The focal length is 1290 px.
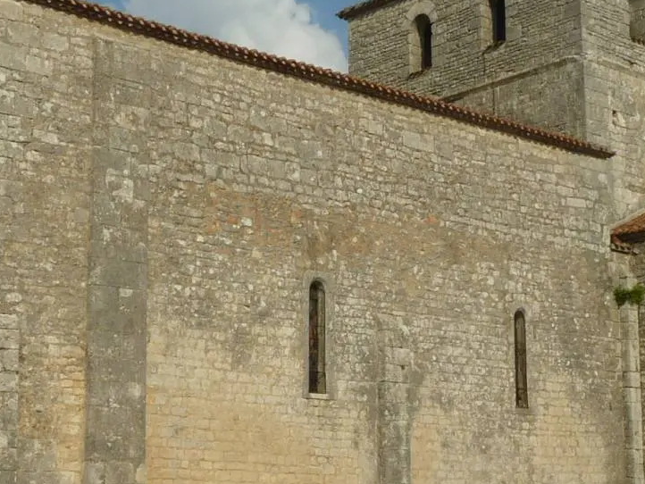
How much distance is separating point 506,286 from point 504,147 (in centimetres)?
236

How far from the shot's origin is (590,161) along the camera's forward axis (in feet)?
75.4

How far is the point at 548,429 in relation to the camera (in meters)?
20.9

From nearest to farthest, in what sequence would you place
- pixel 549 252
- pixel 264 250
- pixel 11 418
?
pixel 11 418, pixel 264 250, pixel 549 252

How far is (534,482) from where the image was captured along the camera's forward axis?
2043 cm

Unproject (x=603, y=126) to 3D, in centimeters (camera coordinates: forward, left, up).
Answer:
(2410, -524, 215)

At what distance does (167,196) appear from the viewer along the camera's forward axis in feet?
55.4

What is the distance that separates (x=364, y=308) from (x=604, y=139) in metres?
7.49

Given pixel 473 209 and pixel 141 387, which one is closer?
pixel 141 387

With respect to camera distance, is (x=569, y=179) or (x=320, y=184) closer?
(x=320, y=184)

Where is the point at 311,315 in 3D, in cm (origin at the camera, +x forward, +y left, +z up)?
(1838, 16, -105)

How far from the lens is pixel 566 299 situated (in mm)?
21721

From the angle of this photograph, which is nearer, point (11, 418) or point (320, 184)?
point (11, 418)

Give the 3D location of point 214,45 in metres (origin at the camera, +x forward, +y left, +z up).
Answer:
(17.75, 1.46, 2.67)

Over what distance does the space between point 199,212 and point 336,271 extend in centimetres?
247

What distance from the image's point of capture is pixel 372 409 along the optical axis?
61.1 ft

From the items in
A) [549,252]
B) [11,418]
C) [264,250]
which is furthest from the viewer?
[549,252]

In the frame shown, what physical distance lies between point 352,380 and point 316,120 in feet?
12.5

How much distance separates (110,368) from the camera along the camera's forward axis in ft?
51.9

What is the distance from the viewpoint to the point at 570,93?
24.3 meters

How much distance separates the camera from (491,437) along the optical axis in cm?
2006

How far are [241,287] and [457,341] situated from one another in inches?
163

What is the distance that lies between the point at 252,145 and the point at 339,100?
1.93 metres
